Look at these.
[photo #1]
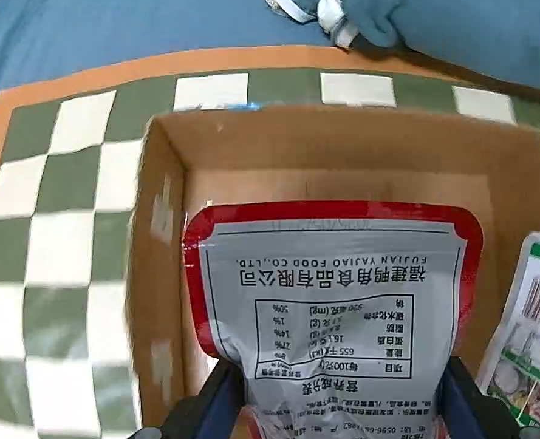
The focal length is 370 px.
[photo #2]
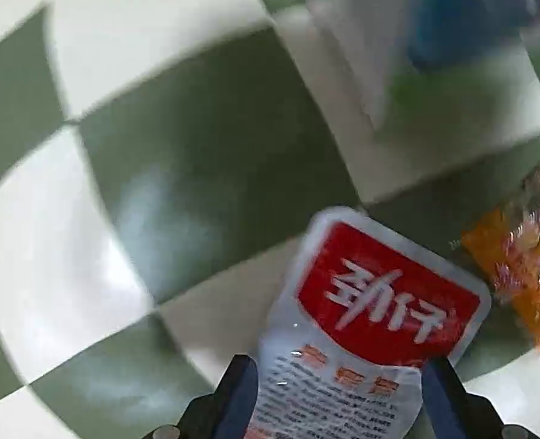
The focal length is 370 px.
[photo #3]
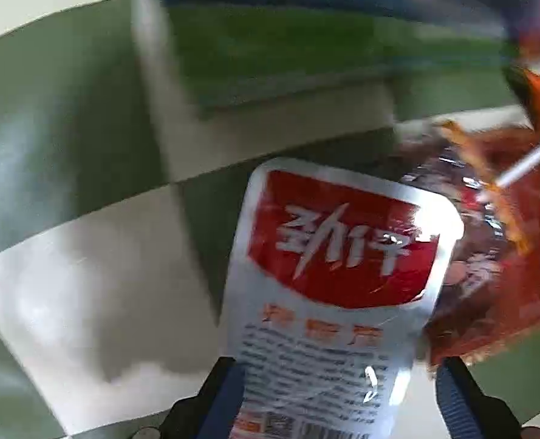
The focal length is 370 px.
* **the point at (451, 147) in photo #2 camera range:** 11 centimetres
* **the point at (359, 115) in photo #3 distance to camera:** 11 centimetres
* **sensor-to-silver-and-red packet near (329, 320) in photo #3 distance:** 12 centimetres
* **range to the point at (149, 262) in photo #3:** 11 centimetres
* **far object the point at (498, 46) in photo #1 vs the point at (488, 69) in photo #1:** The point at (488, 69) in photo #1
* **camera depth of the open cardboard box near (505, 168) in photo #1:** 32 centimetres
